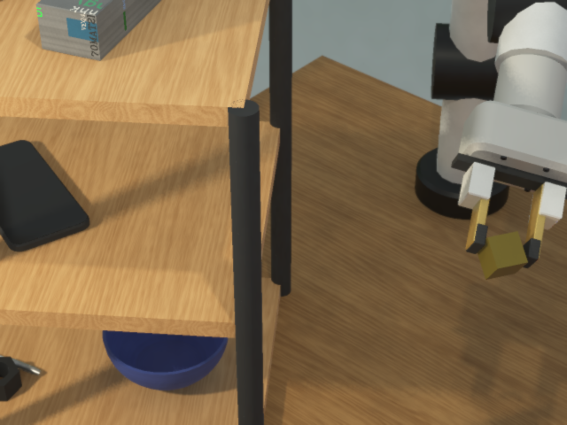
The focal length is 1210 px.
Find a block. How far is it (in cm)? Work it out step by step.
Position in the image: (502, 255)
Edge pixels: (480, 261), (523, 248)
Size in pixels = √((523 - 480)² + (261 - 248)²) = 45 px
Real size ≈ 3.4 cm
Distance = focal length × real size / size in pixels = 1210 × 3.4 / 45 = 91.4 cm
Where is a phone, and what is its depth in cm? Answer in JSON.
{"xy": [34, 200], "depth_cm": 102.7}
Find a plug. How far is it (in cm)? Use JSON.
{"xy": [27, 367], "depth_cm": 114.2}
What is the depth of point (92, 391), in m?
1.127
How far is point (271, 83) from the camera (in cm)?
110.5
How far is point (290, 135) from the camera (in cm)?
114.0
